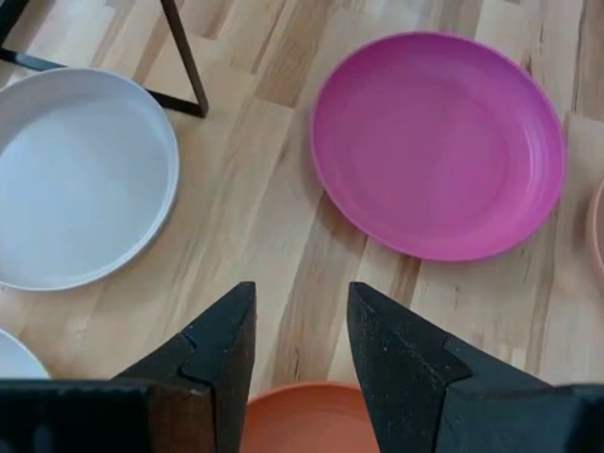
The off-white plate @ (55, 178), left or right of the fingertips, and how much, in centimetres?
left by 18.8
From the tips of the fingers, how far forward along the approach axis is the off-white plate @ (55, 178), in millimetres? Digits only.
231
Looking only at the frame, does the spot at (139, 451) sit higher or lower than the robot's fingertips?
Lower.
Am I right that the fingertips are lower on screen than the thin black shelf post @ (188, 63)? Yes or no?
Yes.
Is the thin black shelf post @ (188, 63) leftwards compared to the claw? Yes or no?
Yes.
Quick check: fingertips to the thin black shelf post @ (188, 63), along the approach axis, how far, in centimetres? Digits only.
20.6
